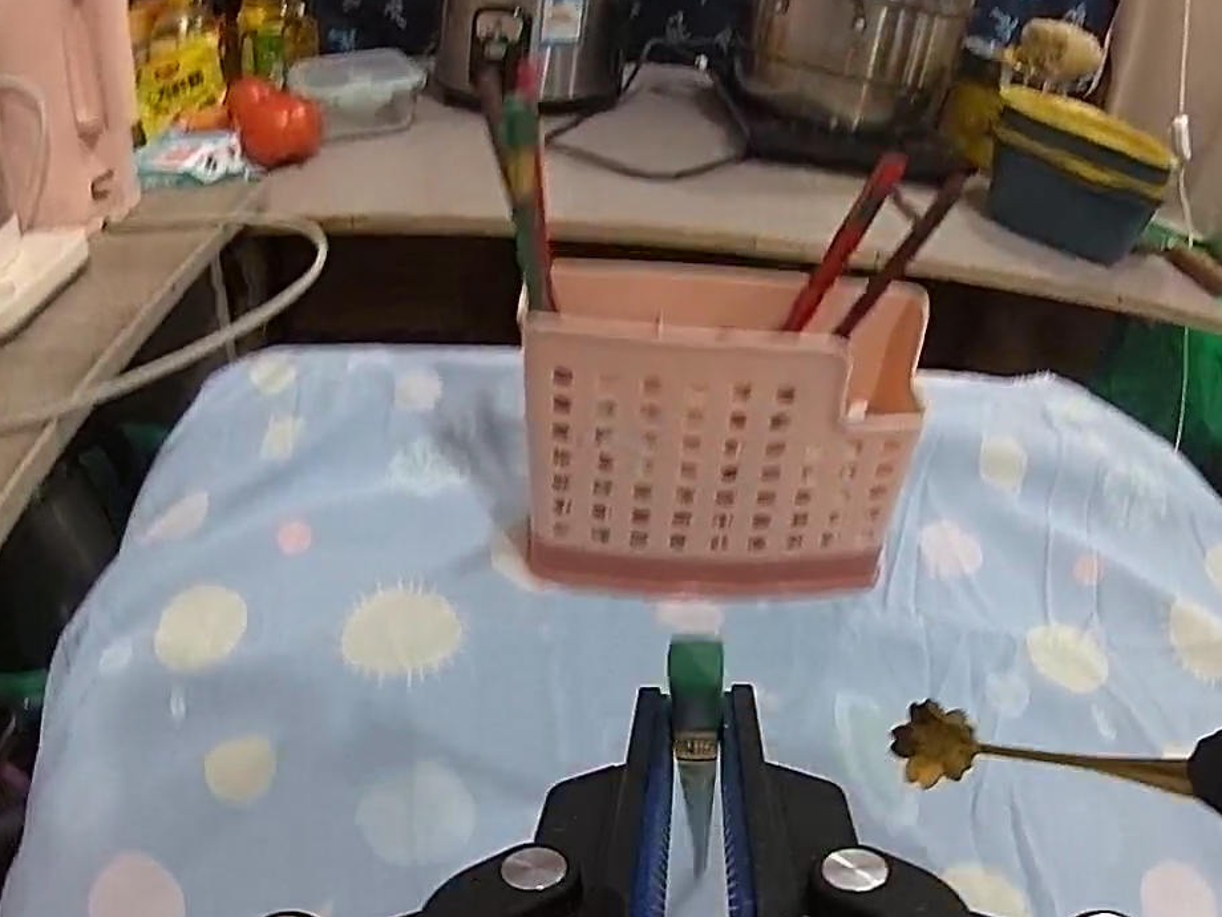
Is the pink perforated utensil caddy at <704, 453> small enough across to fit a 400mm opening? Yes
Camera-to-pink perforated utensil caddy at <704, 453> range? Around 360mm
